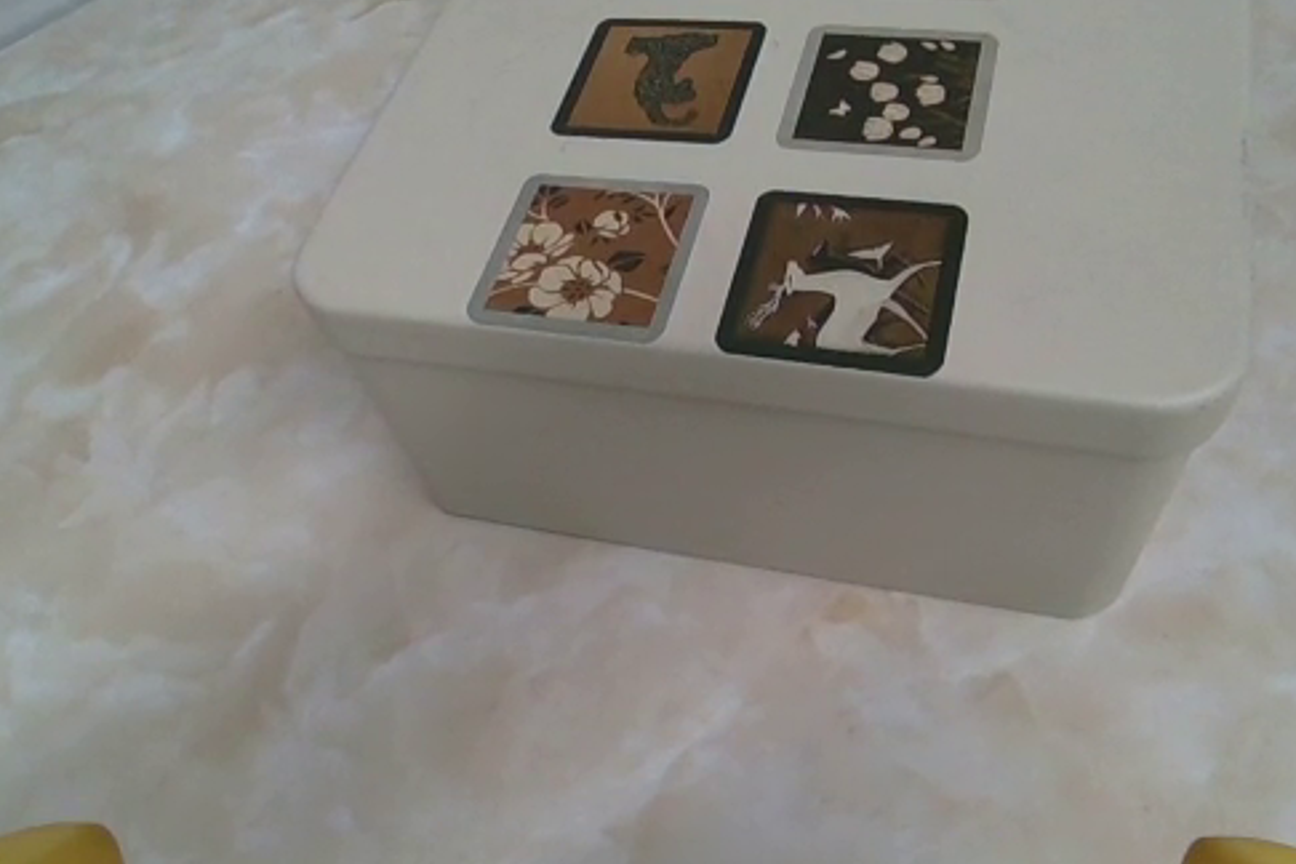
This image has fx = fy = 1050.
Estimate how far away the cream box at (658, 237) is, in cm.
19.9
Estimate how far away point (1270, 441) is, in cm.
24.9
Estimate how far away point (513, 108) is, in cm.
22.8
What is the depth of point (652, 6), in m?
0.238
